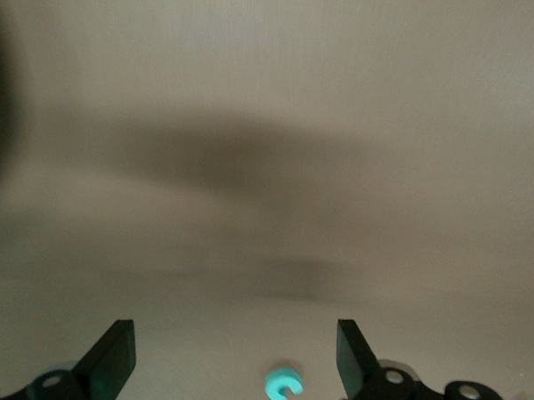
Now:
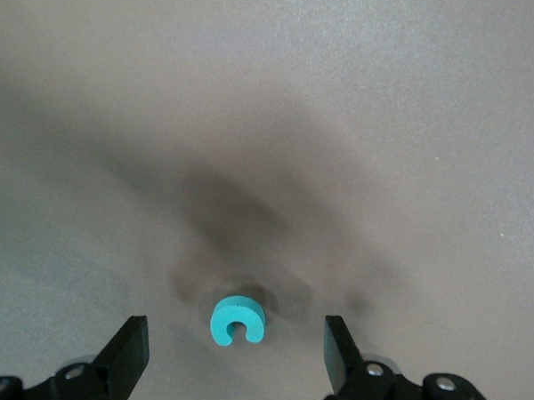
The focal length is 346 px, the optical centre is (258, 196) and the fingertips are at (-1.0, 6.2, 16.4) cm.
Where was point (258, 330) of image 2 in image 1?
[299, 389]
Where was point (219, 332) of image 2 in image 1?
[274, 395]
